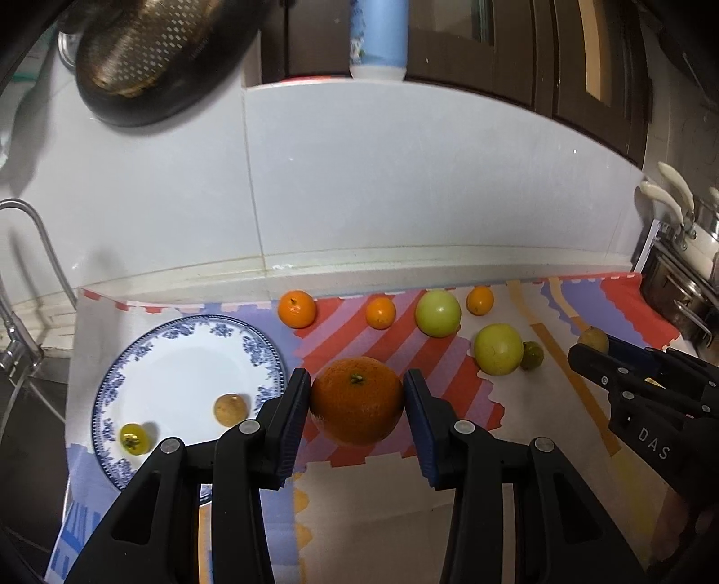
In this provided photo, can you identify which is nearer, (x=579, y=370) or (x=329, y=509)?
(x=579, y=370)

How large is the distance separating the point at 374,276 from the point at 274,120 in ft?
0.666

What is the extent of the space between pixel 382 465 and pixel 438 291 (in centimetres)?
17.9

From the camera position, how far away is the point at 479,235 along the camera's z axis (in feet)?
1.040

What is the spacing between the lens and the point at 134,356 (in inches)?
9.33

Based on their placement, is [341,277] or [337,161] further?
[341,277]

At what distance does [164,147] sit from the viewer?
0.197 metres

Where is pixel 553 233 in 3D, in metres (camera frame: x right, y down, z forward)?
(0.293, -0.107, 0.326)

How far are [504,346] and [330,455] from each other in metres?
0.175

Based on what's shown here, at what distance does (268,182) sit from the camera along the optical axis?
0.813 ft

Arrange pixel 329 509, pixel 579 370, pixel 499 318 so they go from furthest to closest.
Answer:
pixel 499 318
pixel 329 509
pixel 579 370

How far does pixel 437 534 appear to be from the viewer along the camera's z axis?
134 mm

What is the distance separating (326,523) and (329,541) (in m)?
0.015

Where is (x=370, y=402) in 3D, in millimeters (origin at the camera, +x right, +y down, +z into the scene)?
(5, 36, 97)

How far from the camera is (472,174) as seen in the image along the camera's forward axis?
26.5 centimetres

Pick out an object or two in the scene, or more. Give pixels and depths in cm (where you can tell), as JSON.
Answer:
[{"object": "small green tomato", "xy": [532, 355], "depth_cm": 23.6}, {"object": "small yellow tomato", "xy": [133, 439]}, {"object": "brown round fruit", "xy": [230, 410], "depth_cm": 19.0}, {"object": "dark colander", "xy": [148, 54]}, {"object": "blue-rimmed white plate", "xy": [179, 360], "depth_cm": 24.8}, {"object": "metal faucet", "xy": [24, 339]}]

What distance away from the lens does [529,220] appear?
1.013ft

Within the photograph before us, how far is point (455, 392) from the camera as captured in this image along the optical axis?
23.1cm
